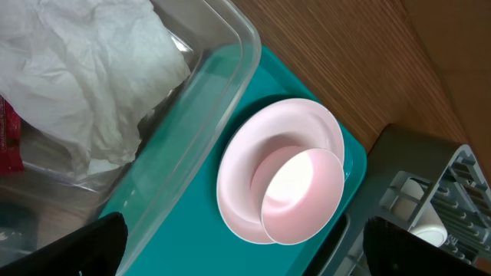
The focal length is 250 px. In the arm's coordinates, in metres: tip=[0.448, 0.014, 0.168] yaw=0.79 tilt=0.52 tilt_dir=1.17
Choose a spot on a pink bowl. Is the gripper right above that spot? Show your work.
Pink bowl: pixel (297, 185)
Spot straight below the gripper: (162, 132)
Offset right in the picture ≈ 0.169 m
Offset up in the picture ≈ -0.093 m
Picture right, in the arm's axes = (cos(yaw), sin(yaw)) = (cos(0.79), sin(0.79)) = (0.704, 0.710)
Picture up, in the arm's axes = (-sin(yaw), cos(yaw)) = (-0.710, 0.704)
Move = offset right * picture right + offset up * picture up = 0.169 * (0.704, 0.710) + (-0.093) * (-0.710, 0.704) = (0.185, 0.055) m
Target = tip + move = (0.448, 0.014) + (0.185, 0.055) = (0.633, 0.069) m
Distance to move = sqrt(0.185^2 + 0.055^2) = 0.193 m
Lined up (within 0.02 m)? 0.193 >= 0.02, so no
